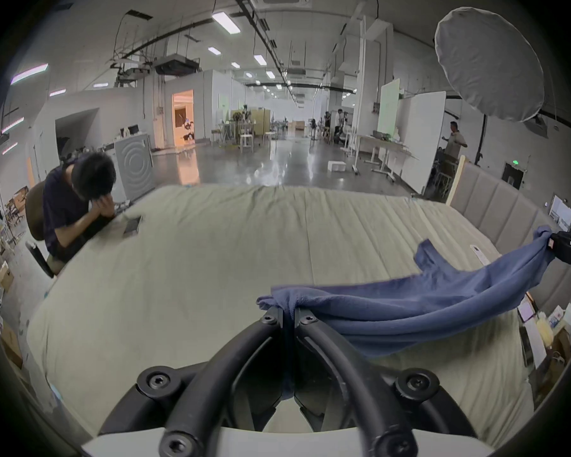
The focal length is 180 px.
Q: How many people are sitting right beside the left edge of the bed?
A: One
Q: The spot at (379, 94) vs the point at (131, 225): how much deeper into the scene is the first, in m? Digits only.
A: 3.48
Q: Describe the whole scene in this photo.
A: A pair of black robot arms reaches over a large bed-like surface covered in a pale beige-green sheet, with a blue cloth stretched out across its near right part. A person in dark clothing sits at the left with their head bowed. Behind is a large open room with a shiny floor, ceiling lights, tables and partitions.
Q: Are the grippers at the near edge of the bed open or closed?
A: Closed on the cloth
